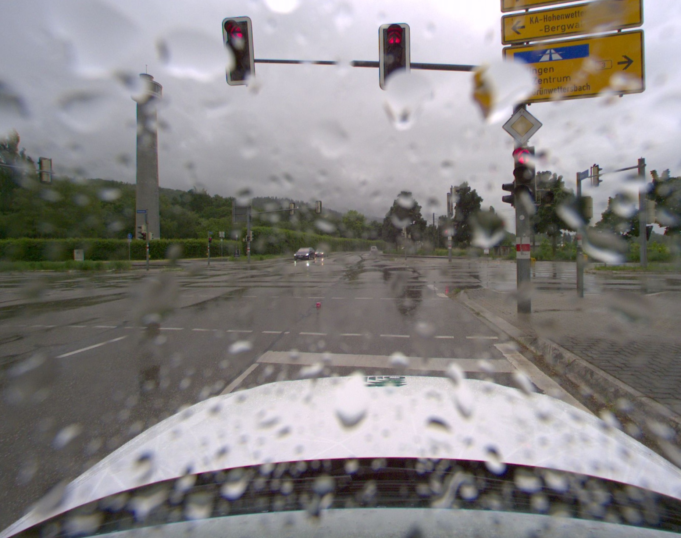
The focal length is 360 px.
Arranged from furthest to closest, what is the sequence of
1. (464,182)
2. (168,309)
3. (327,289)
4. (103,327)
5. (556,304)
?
(464,182) → (327,289) → (168,309) → (556,304) → (103,327)

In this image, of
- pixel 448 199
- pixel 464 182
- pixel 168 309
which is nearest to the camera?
pixel 168 309

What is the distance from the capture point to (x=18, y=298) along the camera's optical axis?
12772 millimetres

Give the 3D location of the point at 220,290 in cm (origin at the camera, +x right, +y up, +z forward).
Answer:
(-412, -71, 1305)

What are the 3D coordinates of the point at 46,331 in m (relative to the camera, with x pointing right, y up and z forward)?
(-5.34, -1.11, 7.18)

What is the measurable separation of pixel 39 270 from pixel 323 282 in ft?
84.4

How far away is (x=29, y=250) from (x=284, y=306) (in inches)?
1893

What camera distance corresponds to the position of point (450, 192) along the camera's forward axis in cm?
3194

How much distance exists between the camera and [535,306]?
756 centimetres

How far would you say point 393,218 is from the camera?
171 feet

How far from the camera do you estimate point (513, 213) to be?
7.33 meters

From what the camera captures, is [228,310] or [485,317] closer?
[485,317]

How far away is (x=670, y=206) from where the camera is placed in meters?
31.3

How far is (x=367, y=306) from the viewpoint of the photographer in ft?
28.2

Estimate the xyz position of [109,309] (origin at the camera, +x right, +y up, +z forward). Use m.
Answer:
(-5.77, -0.96, 9.70)

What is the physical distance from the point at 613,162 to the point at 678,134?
1484 mm

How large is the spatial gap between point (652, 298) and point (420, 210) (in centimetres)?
4578

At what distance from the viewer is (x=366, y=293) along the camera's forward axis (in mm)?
11045

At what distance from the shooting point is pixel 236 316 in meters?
7.96

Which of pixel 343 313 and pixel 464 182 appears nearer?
pixel 343 313

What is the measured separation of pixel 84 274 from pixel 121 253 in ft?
68.6

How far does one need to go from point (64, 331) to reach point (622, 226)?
60302 mm
